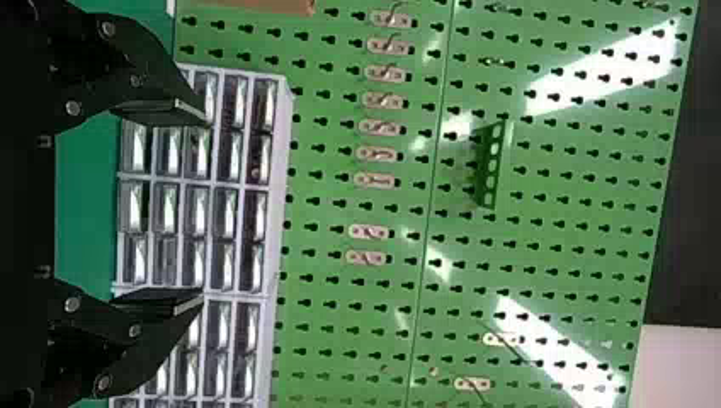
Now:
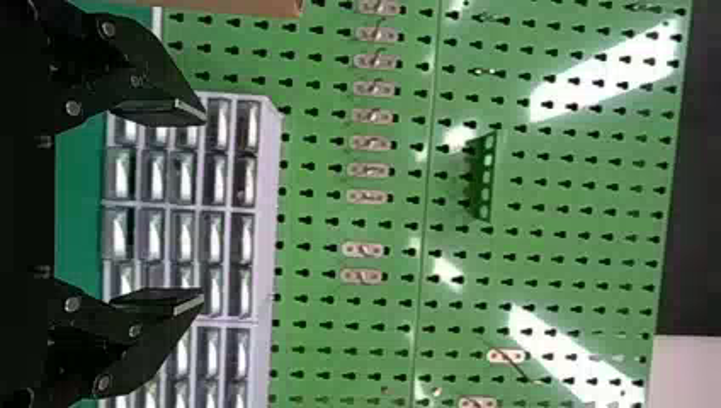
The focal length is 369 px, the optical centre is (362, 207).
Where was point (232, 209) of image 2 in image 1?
[246, 187]
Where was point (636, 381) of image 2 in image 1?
[622, 366]
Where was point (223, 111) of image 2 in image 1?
[241, 89]
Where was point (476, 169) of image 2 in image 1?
[482, 157]
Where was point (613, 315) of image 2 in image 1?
[604, 303]
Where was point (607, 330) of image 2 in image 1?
[598, 317]
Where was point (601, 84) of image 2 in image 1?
[606, 79]
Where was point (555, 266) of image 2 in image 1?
[552, 254]
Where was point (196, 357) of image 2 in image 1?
[206, 330]
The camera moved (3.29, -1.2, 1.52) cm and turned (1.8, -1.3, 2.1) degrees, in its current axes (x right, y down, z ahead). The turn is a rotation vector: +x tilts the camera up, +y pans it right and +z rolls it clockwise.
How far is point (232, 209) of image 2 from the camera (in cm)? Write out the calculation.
Match in image 1: (246, 187)
Lens distortion: small
With the camera's turn undone = (246, 187) rotated by (-1.8, 1.3, -2.1) degrees = (255, 203)
Shift in x = 255 − 232 = 23 px
Pixels from centre = 255 − 362 = -107 px
Depth = (focal length × move right − pixels from centre × move ahead) ÷ shift = (369 × 3.29 − (-107) × 1.52) ÷ 23 = (1214.01 − (-162.64)) ÷ 23 = 1376.65 ÷ 23 = 59.9 cm
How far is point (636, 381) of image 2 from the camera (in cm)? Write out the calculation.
Match in image 1: (622, 366)
Lens distortion: small
With the camera's turn undone = (622, 366) rotated by (-1.8, 1.3, -2.1) degrees = (645, 373)
Shift in x = 645 − 636 = 9 px, too small to triangulate
Estimated depth ≈ 83.4 cm
